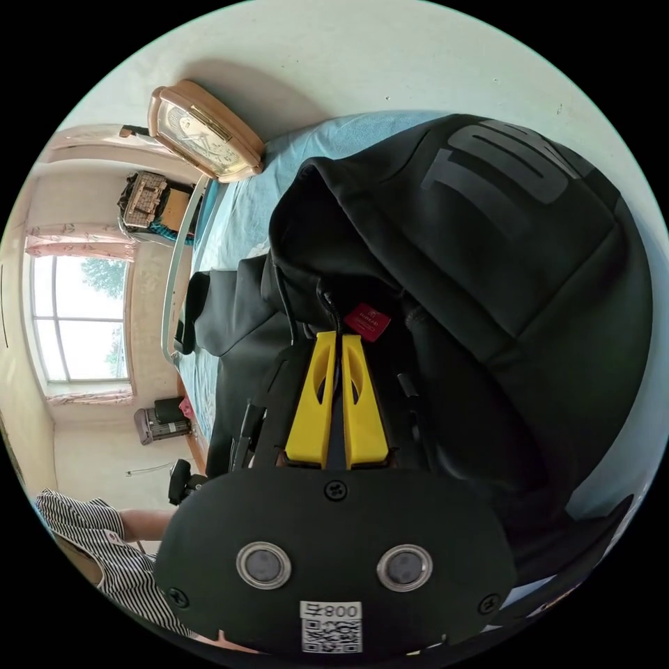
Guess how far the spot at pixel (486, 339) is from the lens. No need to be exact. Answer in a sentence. Measured from the camera, the spot at pixel (486, 339) is 8 centimetres away.
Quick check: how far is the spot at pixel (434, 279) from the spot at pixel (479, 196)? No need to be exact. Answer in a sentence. Going straight from the spot at pixel (434, 279) to the spot at pixel (479, 196) covers 5 centimetres.
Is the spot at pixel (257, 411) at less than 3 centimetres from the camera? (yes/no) No.
